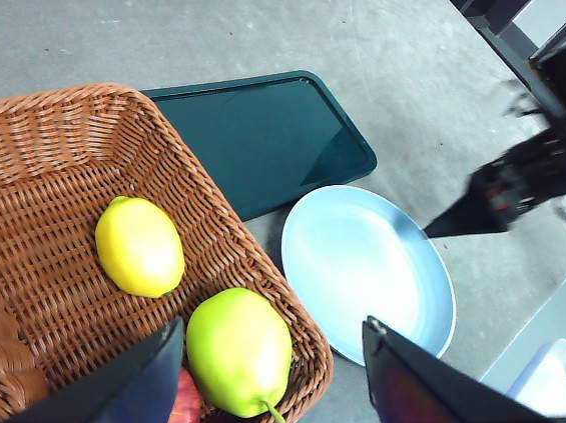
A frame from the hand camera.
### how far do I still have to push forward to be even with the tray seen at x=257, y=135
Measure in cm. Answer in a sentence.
Depth-wise, along the approach, the tray seen at x=257, y=135 lies in front of the fingers by 38.3 centimeters.

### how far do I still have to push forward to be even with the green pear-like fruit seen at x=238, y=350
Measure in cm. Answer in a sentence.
Depth-wise, along the approach, the green pear-like fruit seen at x=238, y=350 lies in front of the fingers by 12.1 centimeters.

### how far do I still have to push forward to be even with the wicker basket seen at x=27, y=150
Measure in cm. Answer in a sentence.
Depth-wise, along the approach, the wicker basket seen at x=27, y=150 lies in front of the fingers by 23.0 centimeters.

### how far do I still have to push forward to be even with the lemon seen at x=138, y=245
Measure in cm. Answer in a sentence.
Depth-wise, along the approach, the lemon seen at x=138, y=245 lies in front of the fingers by 16.7 centimeters.

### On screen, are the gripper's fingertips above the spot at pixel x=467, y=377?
Yes.

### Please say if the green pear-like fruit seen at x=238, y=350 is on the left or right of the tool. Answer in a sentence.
The lateral correction needed for the green pear-like fruit seen at x=238, y=350 is to the left.

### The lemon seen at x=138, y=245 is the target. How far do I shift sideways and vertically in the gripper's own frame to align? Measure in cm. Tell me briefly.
Move 9.0 centimeters left and 3.7 centimeters down.

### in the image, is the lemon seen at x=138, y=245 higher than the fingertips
Yes.

